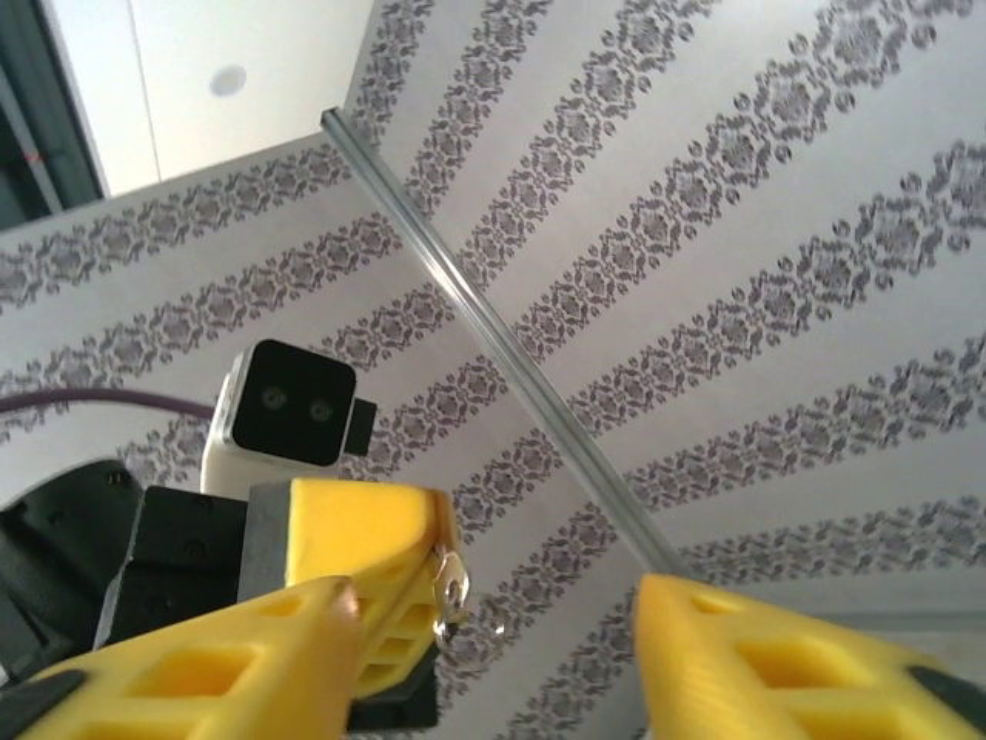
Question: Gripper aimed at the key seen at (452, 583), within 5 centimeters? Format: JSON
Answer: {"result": true}

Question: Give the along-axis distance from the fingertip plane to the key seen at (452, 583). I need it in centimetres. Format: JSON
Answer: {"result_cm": 4.3}

